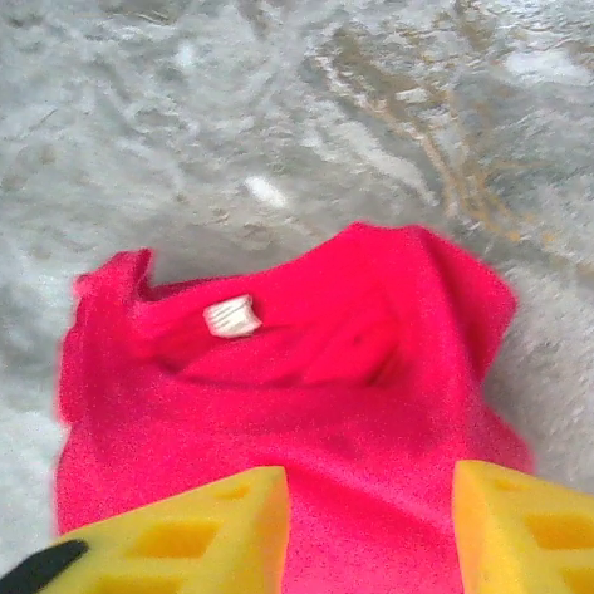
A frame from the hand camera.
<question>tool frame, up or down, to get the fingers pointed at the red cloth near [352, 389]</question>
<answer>down</answer>
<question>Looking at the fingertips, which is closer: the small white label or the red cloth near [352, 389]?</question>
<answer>red cloth</answer>
